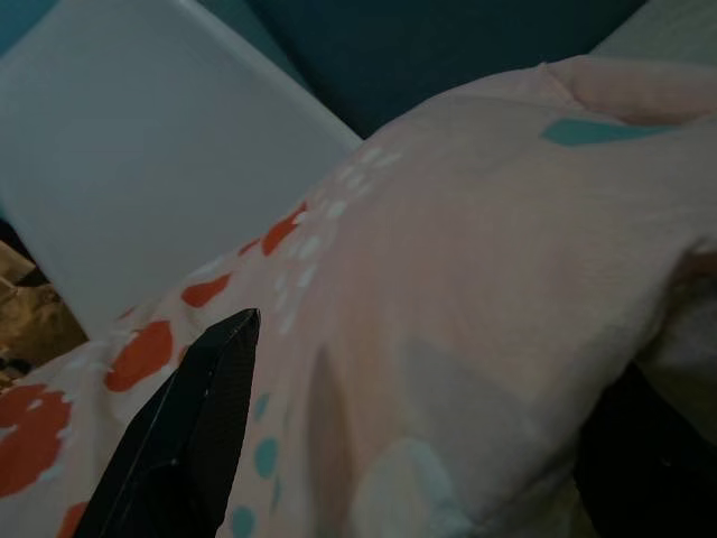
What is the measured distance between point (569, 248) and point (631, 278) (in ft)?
0.037

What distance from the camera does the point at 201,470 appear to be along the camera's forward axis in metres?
0.074

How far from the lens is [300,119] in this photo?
1.295ft

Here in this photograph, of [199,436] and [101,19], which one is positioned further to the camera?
[101,19]

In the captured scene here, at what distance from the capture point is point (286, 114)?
0.396 meters

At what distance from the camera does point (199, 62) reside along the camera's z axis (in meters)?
0.390

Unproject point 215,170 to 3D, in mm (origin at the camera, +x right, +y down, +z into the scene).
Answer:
(-134, -85, 419)

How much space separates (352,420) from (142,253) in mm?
390

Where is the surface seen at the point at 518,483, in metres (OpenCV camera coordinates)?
(0.026, 0.037, 0.076)

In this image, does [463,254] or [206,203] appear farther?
[206,203]

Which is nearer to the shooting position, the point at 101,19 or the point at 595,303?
the point at 595,303

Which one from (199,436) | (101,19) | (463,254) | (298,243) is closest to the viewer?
(199,436)

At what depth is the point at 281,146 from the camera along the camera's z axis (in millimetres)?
404

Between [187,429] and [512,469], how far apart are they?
53mm

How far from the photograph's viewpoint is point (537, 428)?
0.074 metres

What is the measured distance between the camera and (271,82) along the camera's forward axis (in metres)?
0.392

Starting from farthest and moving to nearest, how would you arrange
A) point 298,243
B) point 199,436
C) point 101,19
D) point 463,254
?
point 101,19, point 298,243, point 463,254, point 199,436

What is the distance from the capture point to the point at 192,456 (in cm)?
7.2

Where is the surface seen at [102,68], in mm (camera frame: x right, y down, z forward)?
(-227, -170, 399)

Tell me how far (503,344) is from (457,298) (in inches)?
0.75

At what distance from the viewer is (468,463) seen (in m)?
0.082

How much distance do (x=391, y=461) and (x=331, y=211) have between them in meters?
0.152

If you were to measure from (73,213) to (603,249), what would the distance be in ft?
1.592
